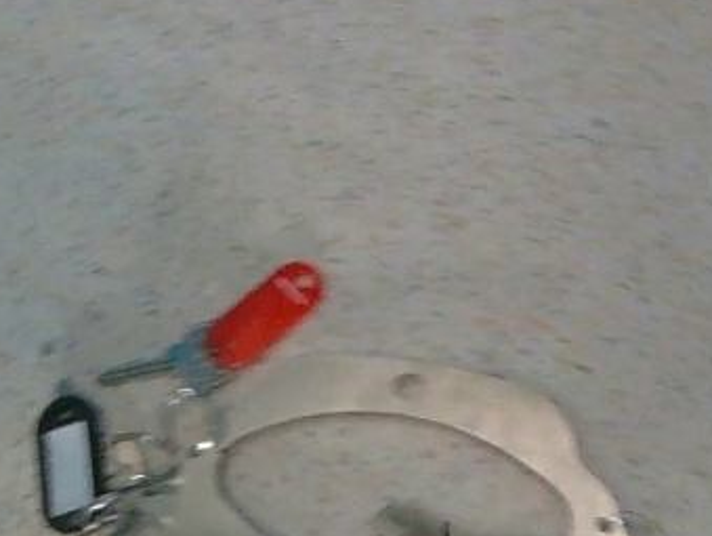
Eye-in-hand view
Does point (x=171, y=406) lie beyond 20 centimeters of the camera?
Yes.
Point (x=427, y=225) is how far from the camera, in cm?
29.9 centimeters.
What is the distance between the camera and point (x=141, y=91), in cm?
36.2 centimeters.
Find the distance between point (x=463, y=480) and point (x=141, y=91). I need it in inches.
8.5 inches.
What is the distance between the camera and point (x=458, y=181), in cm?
30.3 centimeters.
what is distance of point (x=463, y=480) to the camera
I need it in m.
0.255 meters.
